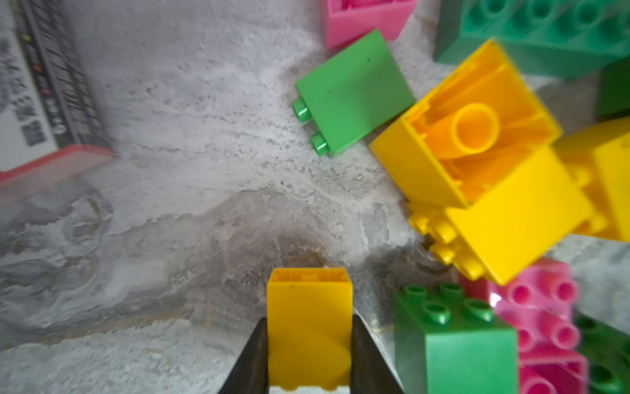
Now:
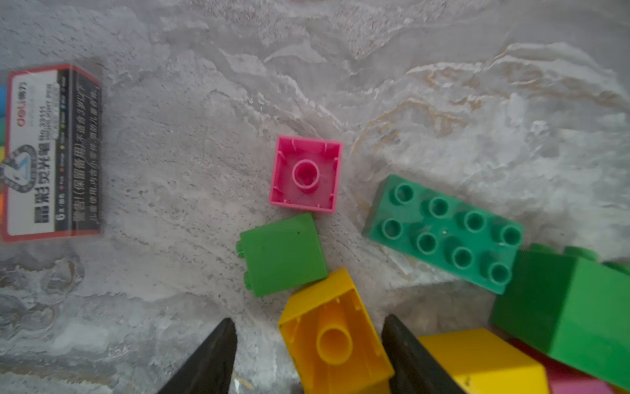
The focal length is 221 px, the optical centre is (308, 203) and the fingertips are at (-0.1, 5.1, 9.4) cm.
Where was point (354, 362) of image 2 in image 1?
[503, 146]
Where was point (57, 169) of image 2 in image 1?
[32, 69]
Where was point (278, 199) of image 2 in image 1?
[341, 7]
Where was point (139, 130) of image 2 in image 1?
[119, 10]
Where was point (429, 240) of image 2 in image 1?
[543, 4]
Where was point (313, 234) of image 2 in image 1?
[388, 57]
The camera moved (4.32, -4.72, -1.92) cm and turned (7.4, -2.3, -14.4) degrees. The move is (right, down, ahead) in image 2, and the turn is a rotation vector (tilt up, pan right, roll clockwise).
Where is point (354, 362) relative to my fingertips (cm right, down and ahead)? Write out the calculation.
Match in image 1: (503, 146)
Lens distortion: small
Without the rotation = (503, 146) rotated by (-7.4, 2.3, 14.4) degrees = (522, 226)
Shift in x = 522 - 354 = 168 px
Pixels from centre = 522 - 308 = 214 px
Depth = (focal length · move right - pixels from centre · move ahead) / shift = (221 · 4.32 - 214 · (-1.92)) / 168 = (954.72 - (-410.88)) / 168 = 1365.6 / 168 = 8.1 cm
Right of the camera ≈ 1.7 cm
Down from the camera ≈ 5.5 cm
From the fingertips = (right, down, depth) - fingertips = (1.7, 5.5, 8.1) - (-0.1, 5.1, 9.4) = (1.8, 0.4, -1.3) cm
Between the fingers? yes
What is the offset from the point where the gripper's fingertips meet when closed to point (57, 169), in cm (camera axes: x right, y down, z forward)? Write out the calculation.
Match in image 1: (32, 69)
Lens distortion: small
Without the rotation = (32, 69) rotated by (-7.4, 2.3, 14.4) degrees = (107, 56)
Shift in y = 56 - 169 = -113 px
Pixels from centre = 56 - 203 = -147 px
Depth = (focal length · move down - pixels from centre · move ahead) / shift = (221 · (-4.72) - (-147) · (-1.92)) / (-113) = (-1043.12 - 282.24) / (-113) = -1325.36 / (-113) = 11.7 cm
Right of the camera = (x - centre x) · depth / focal length = (57 - 308) · 11.7 / 221 = -13.3 cm
Down from the camera = (y - centre y) · depth / focal length = (169 - 203) · 11.7 / 221 = -1.8 cm
From the fingertips = (right, down, depth) - fingertips = (-13.3, -1.8, 11.7) - (-0.1, 5.1, 9.4) = (-13.2, -6.9, 2.3) cm
Between the fingers? no
